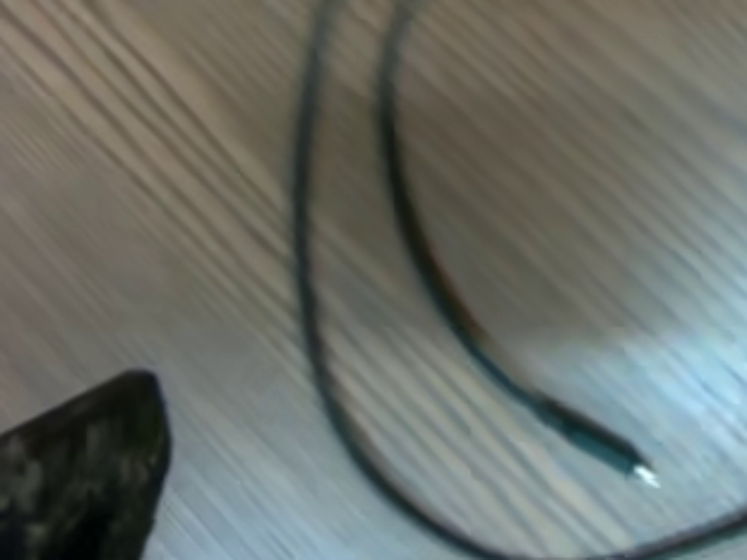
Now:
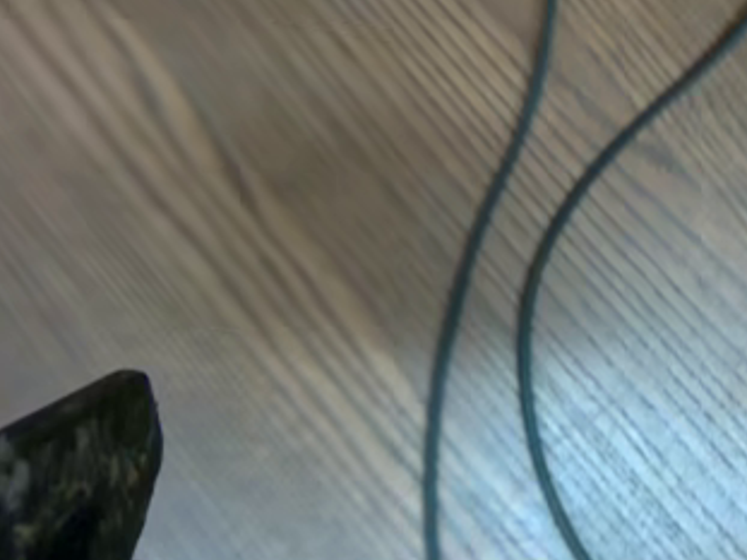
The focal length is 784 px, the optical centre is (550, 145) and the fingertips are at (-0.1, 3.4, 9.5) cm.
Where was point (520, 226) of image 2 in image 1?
out of view
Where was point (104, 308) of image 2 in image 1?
out of view
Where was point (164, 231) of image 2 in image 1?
[11, 38]
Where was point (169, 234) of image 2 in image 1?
[16, 40]
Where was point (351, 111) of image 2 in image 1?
out of view
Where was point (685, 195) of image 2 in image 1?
out of view
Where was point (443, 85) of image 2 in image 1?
out of view
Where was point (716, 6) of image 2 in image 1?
out of view
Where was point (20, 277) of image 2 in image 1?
out of view
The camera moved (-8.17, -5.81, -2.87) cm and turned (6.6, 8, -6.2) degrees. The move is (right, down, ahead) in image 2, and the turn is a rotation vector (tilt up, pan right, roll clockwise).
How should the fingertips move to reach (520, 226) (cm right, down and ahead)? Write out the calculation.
Same point in image 1: out of view, so can't triangulate
Depth by eye ≈ 28.4 cm
Right of the camera = (x - centre x) · depth / focal length = (520 - 550) · 28.4 / 784 = -1.1 cm
Down from the camera = (y - centre y) · depth / focal length = (226 - 145) · 28.4 / 784 = 2.9 cm
Offset = (right, down, depth) - fingertips = (-1.1, 2.9, 28.4) - (-0.1, 3.4, 9.5) = (-1.0, -0.5, 18.9) cm
Between the fingers? no
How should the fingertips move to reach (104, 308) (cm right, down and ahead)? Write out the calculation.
Same point in image 1: out of view, so can't triangulate
Depth by eye ≈ 26.2 cm
Right of the camera ≈ -15.1 cm
Down from the camera ≈ 5.5 cm
Offset = (right, down, depth) - fingertips = (-15.1, 5.5, 26.2) - (-0.1, 3.4, 9.5) = (-15.0, 2.1, 16.7) cm
Between the fingers? no
